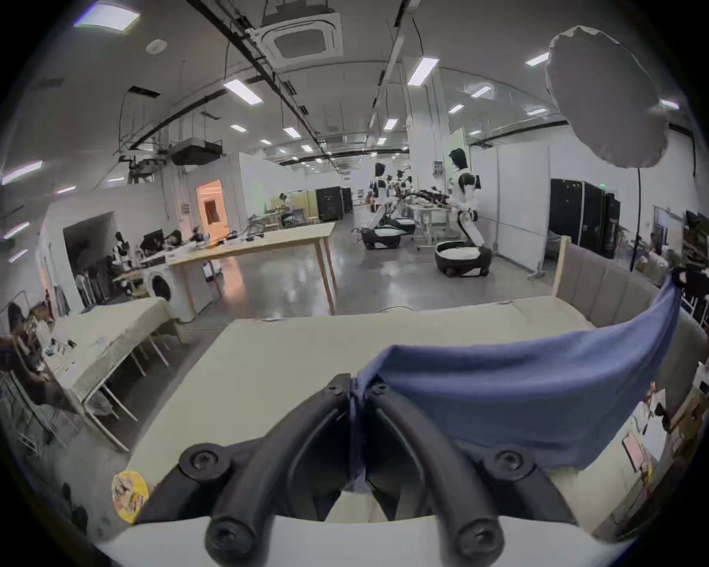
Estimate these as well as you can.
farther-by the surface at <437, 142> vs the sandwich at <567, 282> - no sandwich visible
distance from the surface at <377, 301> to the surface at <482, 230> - 8 ft
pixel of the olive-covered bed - <291, 361>
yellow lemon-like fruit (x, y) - not in frame
